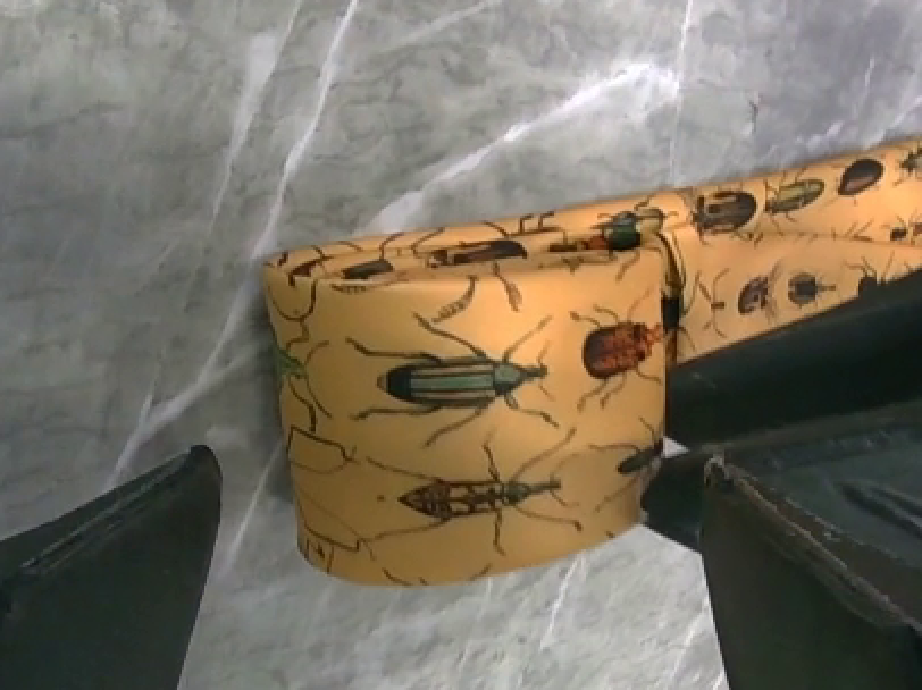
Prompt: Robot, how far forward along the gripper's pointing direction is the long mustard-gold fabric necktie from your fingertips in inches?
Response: 0.5 inches

